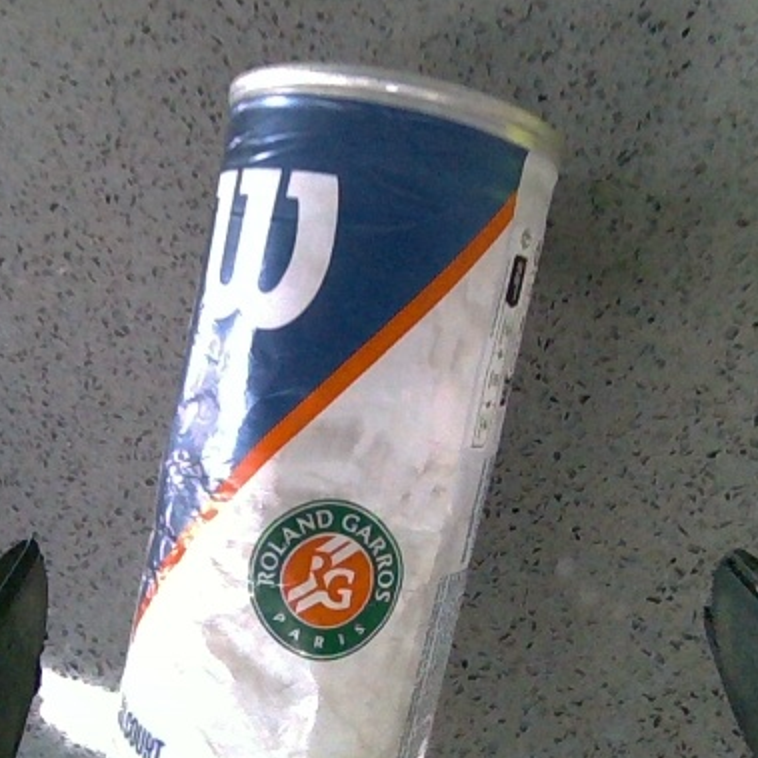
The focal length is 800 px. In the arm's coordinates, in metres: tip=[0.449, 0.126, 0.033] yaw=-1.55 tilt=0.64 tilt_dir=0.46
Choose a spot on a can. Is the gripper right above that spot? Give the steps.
Can: pixel (385, 199)
Spot straight below the gripper: (418, 524)
Error right in the image ≈ -0.004 m
Error up in the image ≈ 0.057 m
Image right, in the arm's axes = (cos(yaw), sin(yaw)) = (cos(-1.55), sin(-1.55)) = (0.021, -1.000)
Image up, in the arm's axes = (-sin(yaw), cos(yaw)) = (1.000, 0.021)
Move = error right * image right + error up * image up = -0.004 * (0.021, -1.000) + 0.057 * (1.000, 0.021) = (0.057, 0.005) m
Goal = tip + move = (0.449, 0.126) + (0.057, 0.005) = (0.506, 0.131) m
Distance to move = sqrt(0.057^2 + 0.005^2) = 0.057 m
Lined up (within 0.02 m)? 0.057 >= 0.02, so no
